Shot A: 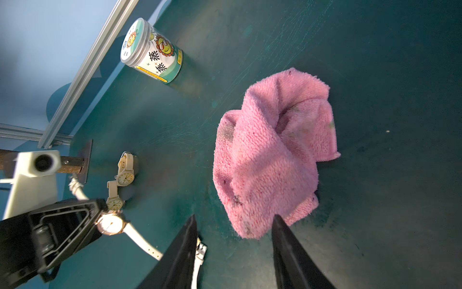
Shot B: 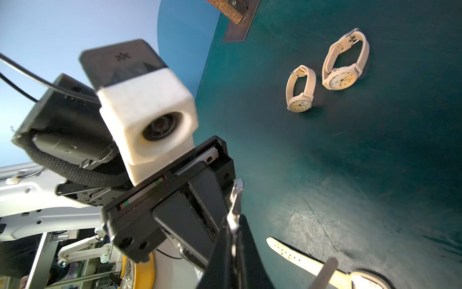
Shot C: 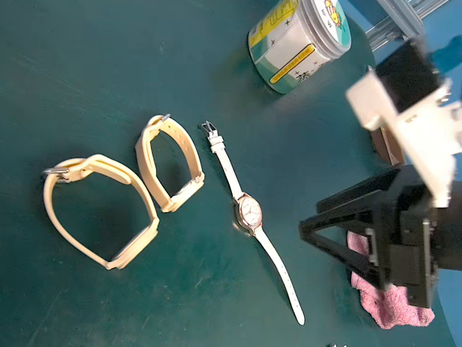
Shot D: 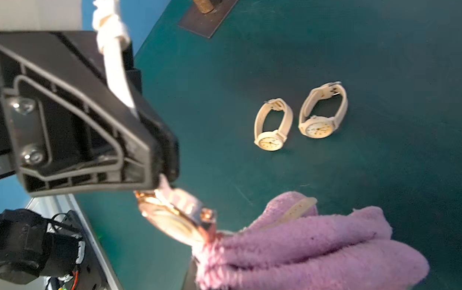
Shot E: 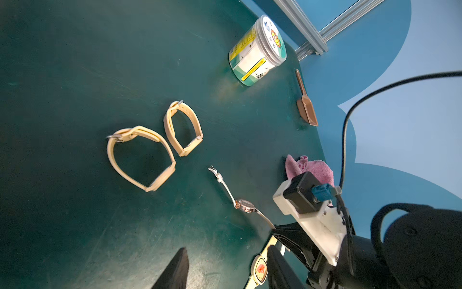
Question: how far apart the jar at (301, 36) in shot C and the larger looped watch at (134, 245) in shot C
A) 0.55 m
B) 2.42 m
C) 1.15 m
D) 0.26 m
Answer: D) 0.26 m

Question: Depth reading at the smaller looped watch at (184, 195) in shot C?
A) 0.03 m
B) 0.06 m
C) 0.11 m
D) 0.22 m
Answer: D) 0.22 m

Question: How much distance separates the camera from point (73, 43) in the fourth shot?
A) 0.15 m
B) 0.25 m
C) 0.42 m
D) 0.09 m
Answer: D) 0.09 m

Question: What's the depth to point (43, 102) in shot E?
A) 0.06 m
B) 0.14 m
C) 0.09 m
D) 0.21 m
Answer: B) 0.14 m

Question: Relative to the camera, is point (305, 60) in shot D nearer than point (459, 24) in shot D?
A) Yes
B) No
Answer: B) No

